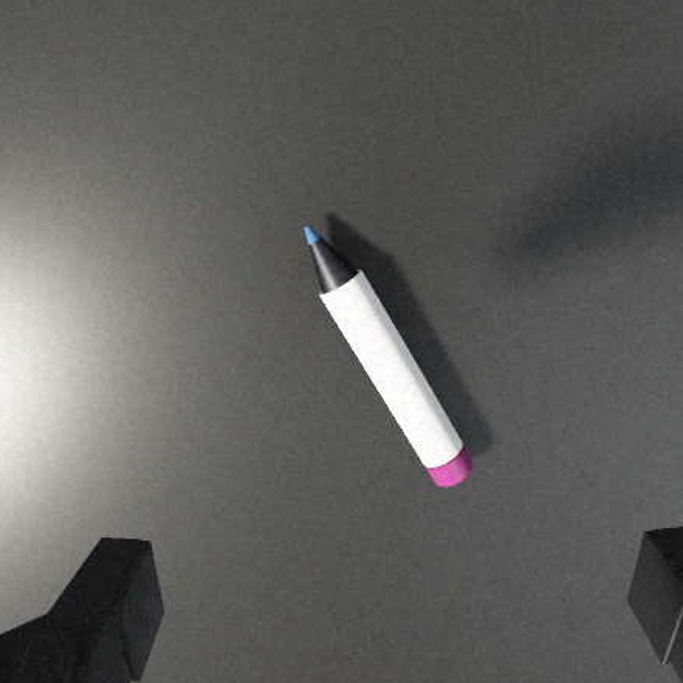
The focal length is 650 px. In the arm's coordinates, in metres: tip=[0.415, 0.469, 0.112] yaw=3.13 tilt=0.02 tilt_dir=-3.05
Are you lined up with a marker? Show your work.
Marker: pixel (389, 364)
Spot straight below the gripper: (370, 380)
Gap right in the picture ≈ 0.005 m
Gap up in the picture ≈ 0.010 m
Picture right, in the arm's axes = (cos(yaw), sin(yaw)) = (cos(3.13), sin(3.13)) = (-1.000, 0.012)
Picture up, in the arm's axes = (-sin(yaw), cos(yaw)) = (-0.012, -1.000)
Move = gap right × picture right + gap up × picture up = 0.005 × (-1.000, 0.012) + 0.010 × (-0.012, -1.000) = (-0.005, -0.010) m
Target = tip + move = (0.415, 0.469) + (-0.005, -0.010) = (0.410, 0.459) m
Distance to move = √((-0.005)² + (-0.010)²) = 0.011 m
Lined up (within 0.02 m)? 0.011 < 0.02, so yes
